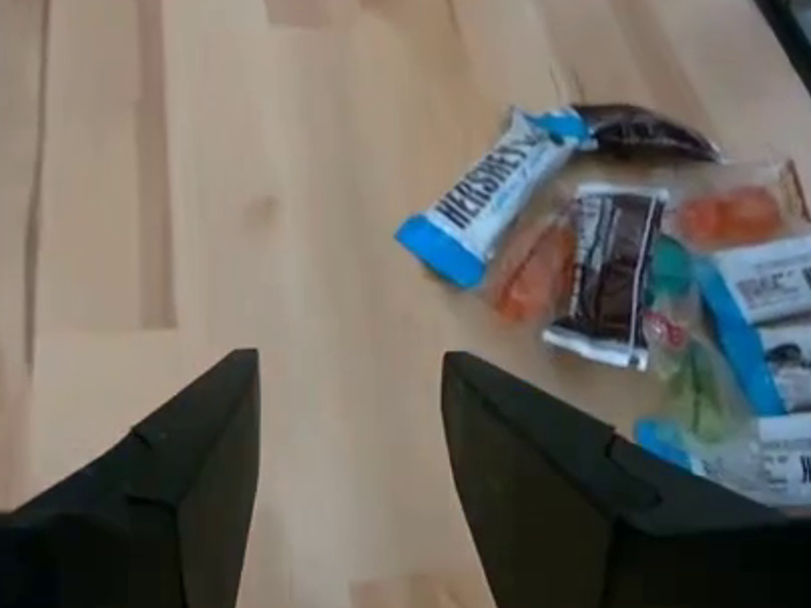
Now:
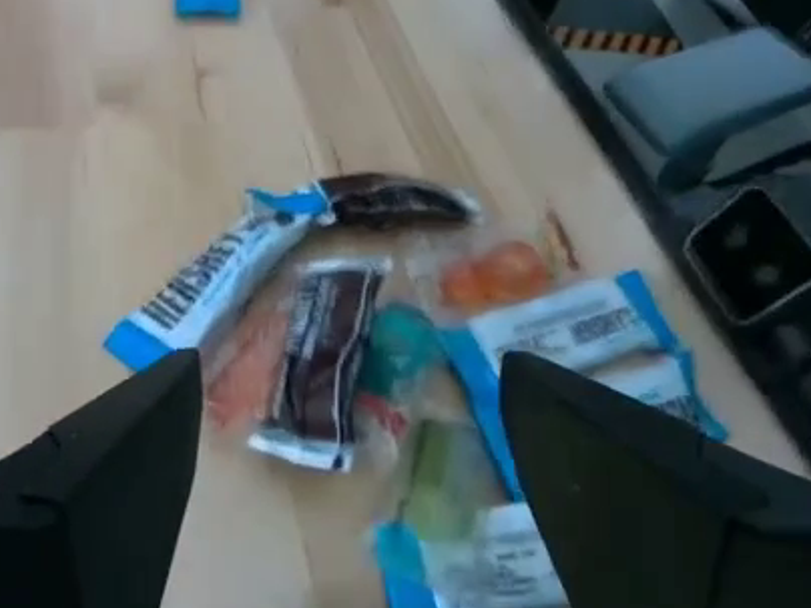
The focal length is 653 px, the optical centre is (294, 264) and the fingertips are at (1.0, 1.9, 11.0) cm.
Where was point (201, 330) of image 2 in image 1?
[490, 233]
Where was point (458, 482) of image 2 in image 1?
[721, 393]
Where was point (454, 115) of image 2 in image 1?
[683, 55]
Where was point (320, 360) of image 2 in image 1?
[606, 271]
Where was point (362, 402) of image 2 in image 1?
[647, 313]
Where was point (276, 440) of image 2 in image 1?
[566, 337]
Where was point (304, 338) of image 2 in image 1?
[592, 250]
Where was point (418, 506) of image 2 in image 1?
[686, 409]
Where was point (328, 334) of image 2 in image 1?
[611, 250]
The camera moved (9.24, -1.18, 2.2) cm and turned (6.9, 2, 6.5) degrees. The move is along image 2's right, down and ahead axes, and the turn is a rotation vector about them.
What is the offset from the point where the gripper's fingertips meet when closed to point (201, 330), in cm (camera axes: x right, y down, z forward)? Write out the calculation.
Match in image 1: (490, 233)
Lens distortion: small
With the camera's turn undone = (490, 233) rotated by (-6.9, -2, -6.5) degrees = (465, 291)
Disparity in x = 465 - 201 = 264 px
Pixels from centre = 465 - 294 = 171 px
Depth = (focal length × move right - pixels from centre × move ahead) / disparity = (653 × 9.24 - 171 × 2.2) / 264 = (6033.72 - 376.2) / 264 = 5657.52 / 264 = 21.4 cm
Right of the camera = (x - centre x) × depth / focal length = (201 - 294) × 21.4 / 653 = -3.0 cm
Down from the camera = (y - centre y) × depth / focal length = (330 - 264) × 21.4 / 653 = 2.2 cm
From the fingertips = (right, down, depth) - fingertips = (-3.0, 2.2, 21.4) - (1.0, 1.9, 11.0) = (-4.0, 0.3, 10.4) cm
Would the fingertips close on that exact spot? no
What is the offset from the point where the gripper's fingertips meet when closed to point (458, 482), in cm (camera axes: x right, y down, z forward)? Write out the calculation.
Match in image 1: (721, 393)
Lens distortion: small
With the camera's turn undone = (721, 393) rotated by (-6.9, -2, -6.5) degrees = (716, 424)
Disparity in x = 716 - 458 = 258 px
Pixels from centre = 716 - 294 = 422 px
Depth = (focal length × move right - pixels from centre × move ahead) / disparity = (653 × 9.24 - 422 × 2.2) / 258 = (6033.72 - 928.4) / 258 = 5105.32 / 258 = 19.8 cm
Right of the camera = (x - centre x) × depth / focal length = (458 - 294) × 19.8 / 653 = 5.0 cm
Down from the camera = (y - centre y) × depth / focal length = (482 - 264) × 19.8 / 653 = 6.6 cm
From the fingertips = (right, down, depth) - fingertips = (5.0, 6.6, 19.8) - (1.0, 1.9, 11.0) = (4.0, 4.7, 8.8) cm
Would the fingertips close on that exact spot? no
